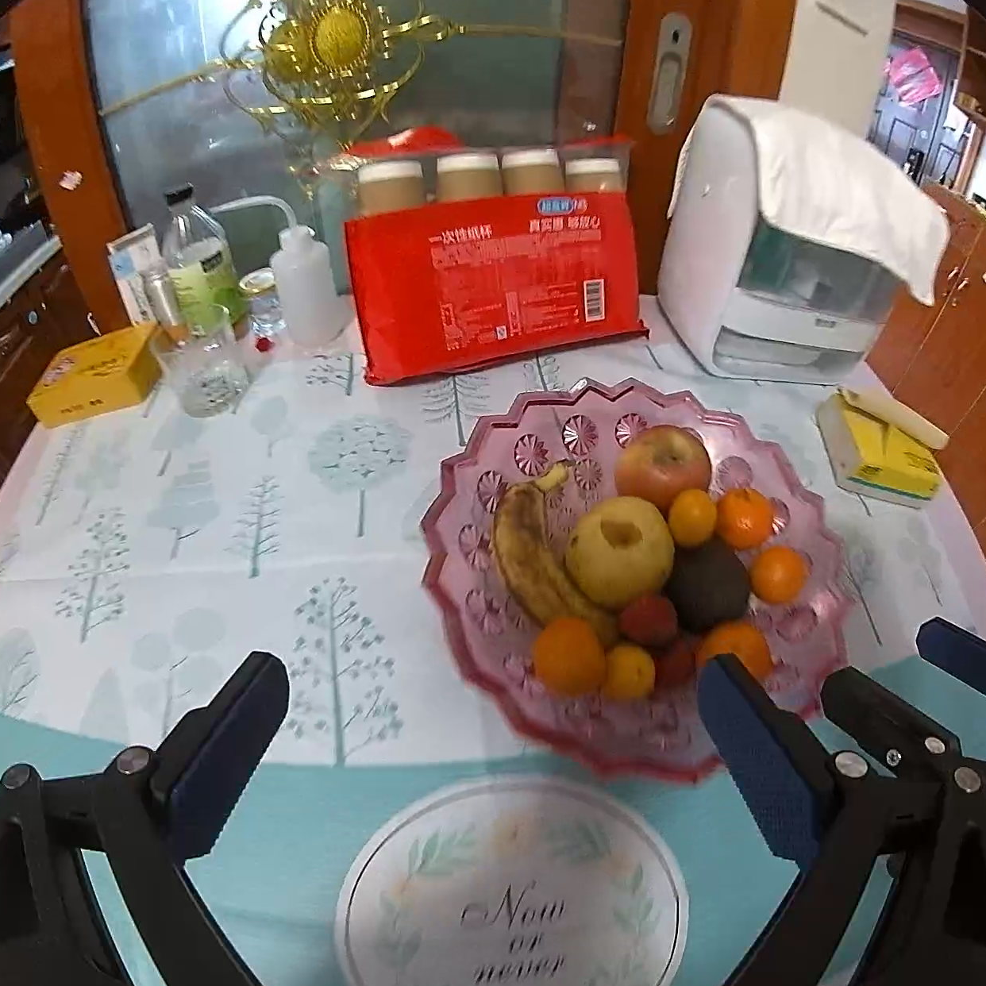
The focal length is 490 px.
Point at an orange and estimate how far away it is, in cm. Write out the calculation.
Location: (571, 667)
Edges: (564, 616), (573, 696)
Apparent span = √((573 − 564)² + (696 − 616)²) = 81 px
Actual span ≈ 4.2 cm
Depth = focal length × actual span / apparent span = 490 × 4.2 / 81 = 25.4 cm
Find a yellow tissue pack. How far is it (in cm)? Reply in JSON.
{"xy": [880, 463], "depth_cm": 35.0}
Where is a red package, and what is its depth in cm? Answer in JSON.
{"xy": [470, 283], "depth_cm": 38.0}
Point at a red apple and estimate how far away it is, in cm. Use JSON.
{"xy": [664, 463], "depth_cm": 30.0}
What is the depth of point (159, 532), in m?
0.340
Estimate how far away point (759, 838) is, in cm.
22.6
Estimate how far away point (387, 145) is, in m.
0.329
